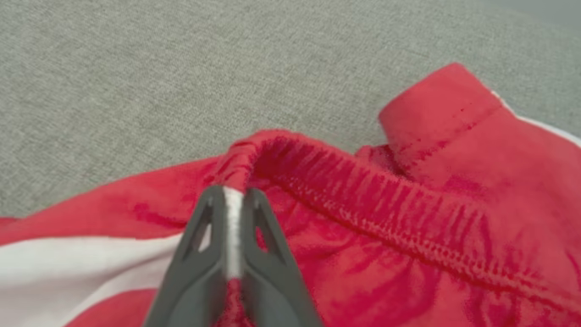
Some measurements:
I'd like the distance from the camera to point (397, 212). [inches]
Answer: 5in.
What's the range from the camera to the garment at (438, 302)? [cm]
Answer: 12cm.
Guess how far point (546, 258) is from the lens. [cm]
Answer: 13cm.
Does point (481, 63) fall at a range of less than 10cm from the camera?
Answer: No.
